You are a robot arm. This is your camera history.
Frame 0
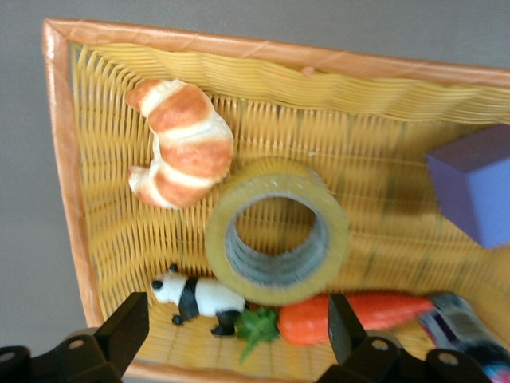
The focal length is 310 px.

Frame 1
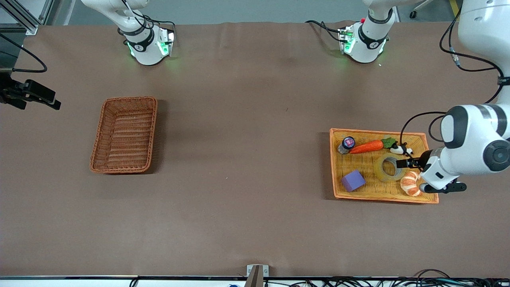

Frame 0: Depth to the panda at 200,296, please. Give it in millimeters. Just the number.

283

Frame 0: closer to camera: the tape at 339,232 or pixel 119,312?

pixel 119,312

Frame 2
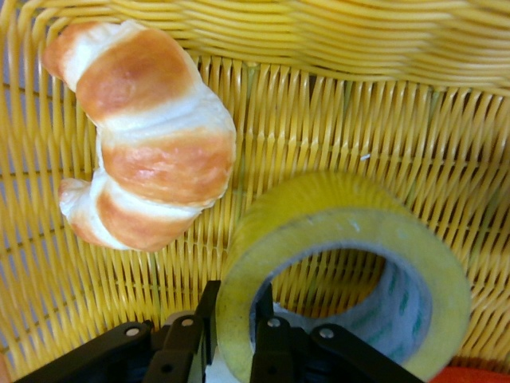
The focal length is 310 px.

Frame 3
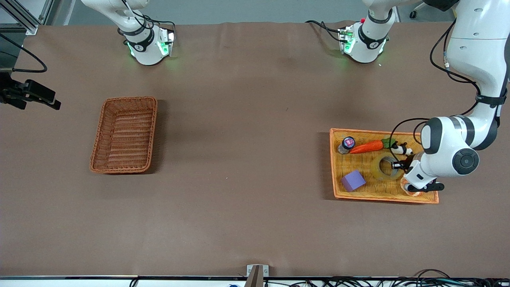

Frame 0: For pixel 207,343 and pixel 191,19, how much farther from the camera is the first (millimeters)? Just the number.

67

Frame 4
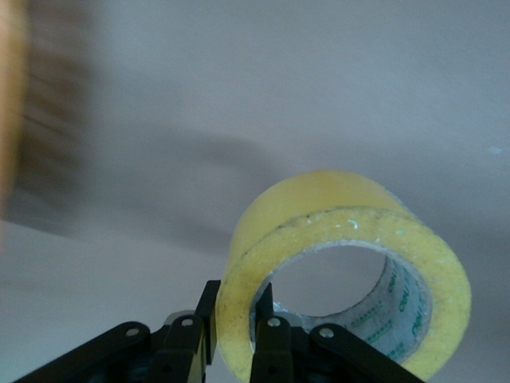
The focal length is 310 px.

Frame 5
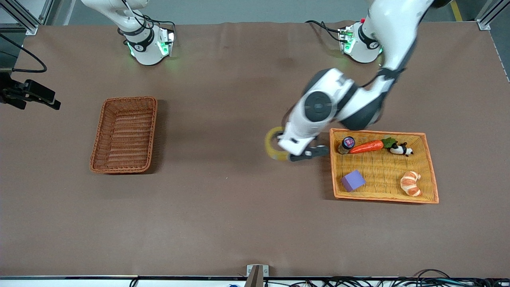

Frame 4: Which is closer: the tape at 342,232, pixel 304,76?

tape at 342,232

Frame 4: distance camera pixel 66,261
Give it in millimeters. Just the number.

326

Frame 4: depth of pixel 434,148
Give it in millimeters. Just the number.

293

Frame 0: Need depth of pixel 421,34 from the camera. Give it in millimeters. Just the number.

224

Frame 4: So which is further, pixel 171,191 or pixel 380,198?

pixel 171,191

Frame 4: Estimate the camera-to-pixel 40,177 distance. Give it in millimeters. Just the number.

295

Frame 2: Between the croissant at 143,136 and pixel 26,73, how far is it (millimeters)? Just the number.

66

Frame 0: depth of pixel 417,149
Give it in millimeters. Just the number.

253

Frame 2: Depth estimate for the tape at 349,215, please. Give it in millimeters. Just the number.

111

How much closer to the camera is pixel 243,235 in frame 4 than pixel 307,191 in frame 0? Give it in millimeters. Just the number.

76

